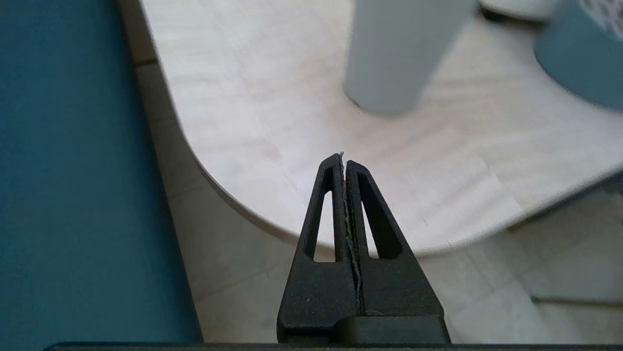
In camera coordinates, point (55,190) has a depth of fifty-one centimetres.
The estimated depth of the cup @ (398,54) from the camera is nineteen centimetres.
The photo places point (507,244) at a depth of one hundred four centimetres.
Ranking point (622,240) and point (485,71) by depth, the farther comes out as point (622,240).
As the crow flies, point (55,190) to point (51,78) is twenty-seven centimetres.
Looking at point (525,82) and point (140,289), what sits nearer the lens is point (525,82).
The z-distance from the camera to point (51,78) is sixty-two centimetres.
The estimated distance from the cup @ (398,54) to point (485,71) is fifteen centimetres.
